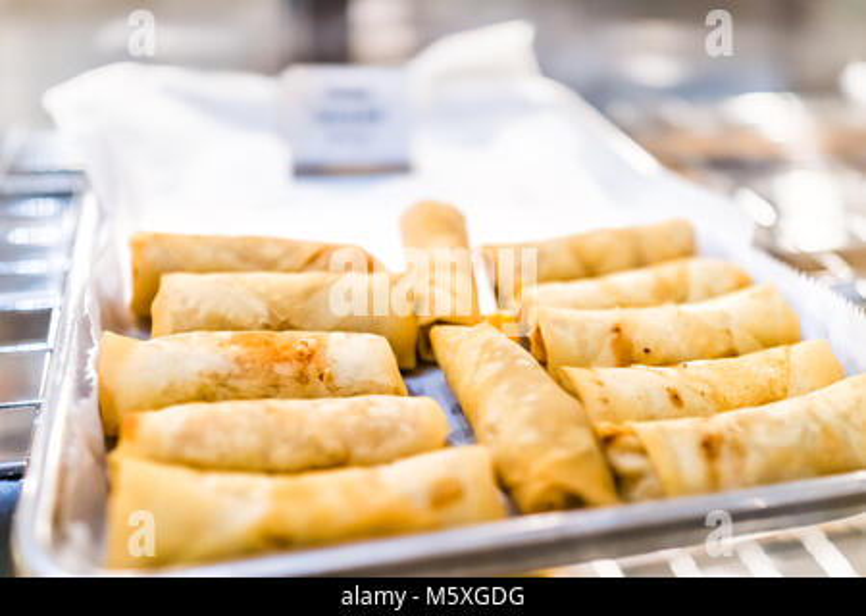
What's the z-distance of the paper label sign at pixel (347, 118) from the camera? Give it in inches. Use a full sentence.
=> Seen from the camera, the paper label sign at pixel (347, 118) lies at a depth of 25.4 in.
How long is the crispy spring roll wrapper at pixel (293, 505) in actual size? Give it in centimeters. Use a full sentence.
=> From one end to the other, the crispy spring roll wrapper at pixel (293, 505) is roughly 11.7 cm.
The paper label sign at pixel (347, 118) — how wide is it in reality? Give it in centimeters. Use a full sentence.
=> For the paper label sign at pixel (347, 118), the width is 6.7 cm.
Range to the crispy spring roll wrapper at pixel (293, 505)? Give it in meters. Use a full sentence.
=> The distance from the camera to the crispy spring roll wrapper at pixel (293, 505) is 0.371 m.
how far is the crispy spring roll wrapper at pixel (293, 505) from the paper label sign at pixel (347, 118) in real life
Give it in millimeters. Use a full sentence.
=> The real-world distance between the paper label sign at pixel (347, 118) and the crispy spring roll wrapper at pixel (293, 505) is approximately 315 mm.
